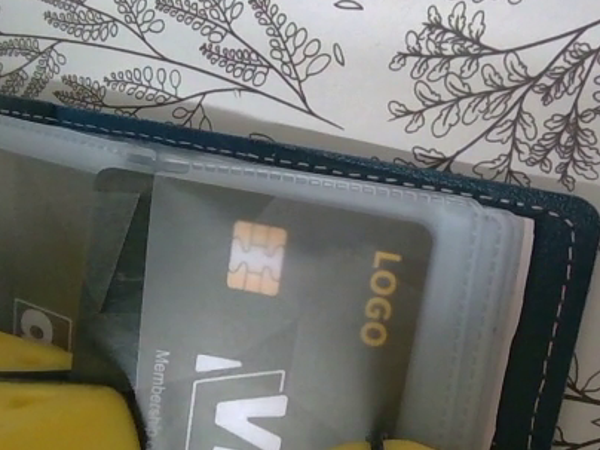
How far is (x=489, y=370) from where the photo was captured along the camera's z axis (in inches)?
3.33

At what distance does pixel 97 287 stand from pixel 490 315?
6.5cm

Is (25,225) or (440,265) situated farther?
(25,225)

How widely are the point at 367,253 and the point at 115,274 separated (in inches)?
1.67

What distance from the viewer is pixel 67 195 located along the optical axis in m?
0.107

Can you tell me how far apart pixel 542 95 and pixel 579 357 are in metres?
0.040

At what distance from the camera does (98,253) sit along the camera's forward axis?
0.332 feet

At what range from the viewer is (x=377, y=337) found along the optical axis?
3.51 inches

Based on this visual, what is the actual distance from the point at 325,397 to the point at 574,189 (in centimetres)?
5.0

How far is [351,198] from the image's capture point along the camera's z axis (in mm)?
89

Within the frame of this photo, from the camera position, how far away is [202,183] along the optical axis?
0.094 metres

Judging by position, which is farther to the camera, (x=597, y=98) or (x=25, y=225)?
(x=25, y=225)

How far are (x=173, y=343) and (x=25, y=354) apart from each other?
2.7 centimetres

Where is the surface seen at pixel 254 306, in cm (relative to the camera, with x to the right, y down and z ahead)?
(-0.7, 1.3, 9.4)

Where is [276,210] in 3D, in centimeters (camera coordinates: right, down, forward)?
(-0.3, -0.2, 9.2)

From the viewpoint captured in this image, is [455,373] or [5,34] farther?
[5,34]

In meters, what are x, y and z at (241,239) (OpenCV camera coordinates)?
(-0.009, 0.002, 0.093)

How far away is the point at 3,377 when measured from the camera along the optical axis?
0.314 feet

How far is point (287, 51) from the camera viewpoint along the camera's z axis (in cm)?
10.2

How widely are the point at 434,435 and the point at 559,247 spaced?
3.5 cm

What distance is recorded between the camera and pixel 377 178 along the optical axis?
0.093m
